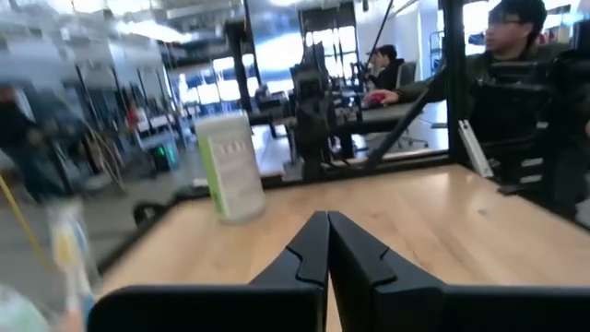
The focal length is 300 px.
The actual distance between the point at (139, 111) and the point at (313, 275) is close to 200.4 inches.
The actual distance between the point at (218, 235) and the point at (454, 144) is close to 23.1 inches.
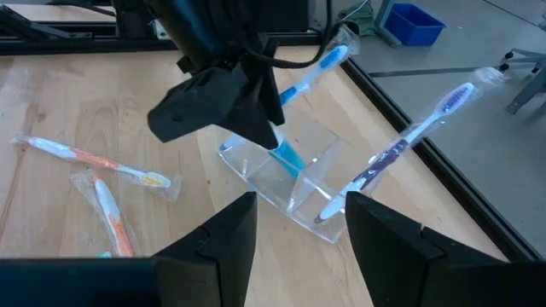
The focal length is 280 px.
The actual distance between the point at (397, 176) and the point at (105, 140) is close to 14.7 inches.
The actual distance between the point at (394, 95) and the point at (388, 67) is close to 16.4 inches.
